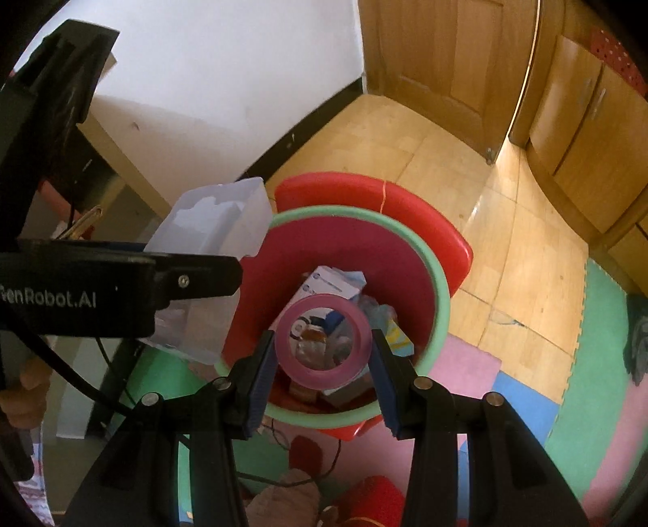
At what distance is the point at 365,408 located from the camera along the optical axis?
179 mm

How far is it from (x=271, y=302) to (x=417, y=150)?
0.968 m

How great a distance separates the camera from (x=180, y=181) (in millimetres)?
677

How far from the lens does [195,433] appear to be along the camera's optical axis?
0.162 ft

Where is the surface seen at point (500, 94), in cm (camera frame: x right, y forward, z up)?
(70.1, 60.9, 70.7)

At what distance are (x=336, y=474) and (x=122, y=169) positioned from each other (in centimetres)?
82.6

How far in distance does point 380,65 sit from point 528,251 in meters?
1.195

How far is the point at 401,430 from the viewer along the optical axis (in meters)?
0.062

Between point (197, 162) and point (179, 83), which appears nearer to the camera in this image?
point (179, 83)

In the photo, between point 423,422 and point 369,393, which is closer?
point 423,422

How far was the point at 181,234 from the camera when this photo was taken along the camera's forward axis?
13.1 cm

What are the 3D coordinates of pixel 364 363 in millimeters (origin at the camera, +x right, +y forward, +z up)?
(19, 111, -43)

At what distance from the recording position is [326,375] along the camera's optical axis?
110mm

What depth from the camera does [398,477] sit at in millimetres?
494

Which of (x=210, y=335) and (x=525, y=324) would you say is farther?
(x=525, y=324)

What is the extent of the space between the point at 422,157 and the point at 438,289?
0.948 metres

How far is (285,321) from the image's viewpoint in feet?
0.377

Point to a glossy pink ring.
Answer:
[323, 341]
